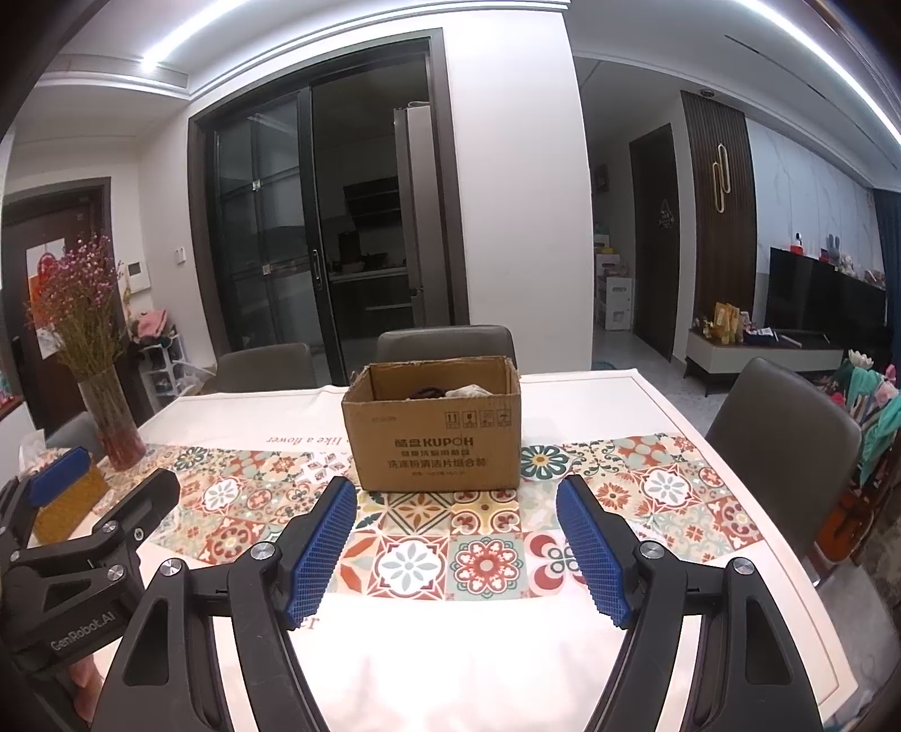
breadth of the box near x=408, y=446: 22.8 centimetres
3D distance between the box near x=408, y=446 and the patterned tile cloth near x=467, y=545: 15.0 centimetres
